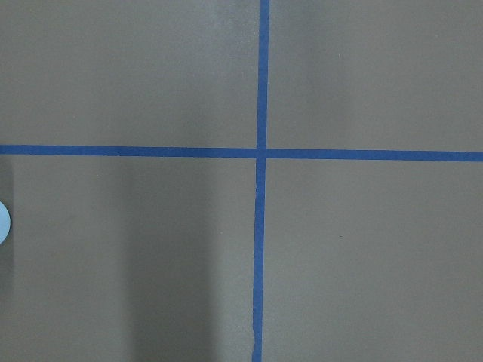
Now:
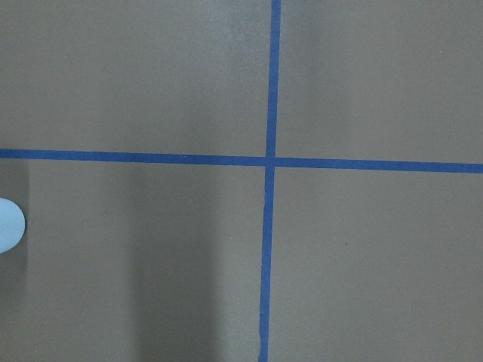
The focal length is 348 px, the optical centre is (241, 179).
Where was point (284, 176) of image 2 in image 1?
[276, 168]
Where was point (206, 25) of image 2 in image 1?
[192, 12]
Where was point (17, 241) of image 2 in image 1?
[3, 240]
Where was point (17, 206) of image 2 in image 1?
[2, 203]
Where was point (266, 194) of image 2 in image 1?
[257, 186]
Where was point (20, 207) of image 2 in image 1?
[5, 203]
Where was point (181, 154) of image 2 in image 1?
[169, 146]
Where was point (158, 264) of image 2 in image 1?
[148, 260]
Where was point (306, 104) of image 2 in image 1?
[297, 93]
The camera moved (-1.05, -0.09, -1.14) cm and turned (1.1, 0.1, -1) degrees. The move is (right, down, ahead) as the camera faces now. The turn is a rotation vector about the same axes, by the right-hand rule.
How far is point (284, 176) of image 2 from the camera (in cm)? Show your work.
In image 1: (276, 168)
Lens distortion: small
With the camera's turn undone = (276, 168) rotated by (-1.1, -0.1, 1) degrees = (276, 175)
Disparity in x = 276 - 284 = -8 px, too small to triangulate
Depth by eye ≈ 37.2 cm
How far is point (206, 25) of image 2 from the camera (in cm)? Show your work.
In image 1: (192, 12)
Lens distortion: small
With the camera's turn undone = (192, 12) rotated by (-1.1, -0.1, 1) degrees = (195, 19)
Disparity in x = 195 - 206 = -11 px
Pixels from centre = 195 - 241 = -46 px
Depth = (focal length × move right - pixels from centre × move ahead) / disparity = (348 × (-1.05) - (-46) × (-1.14)) / (-11) = (-365.4 - 52.44) / (-11) = -417.84 / (-11) = 38.0 cm
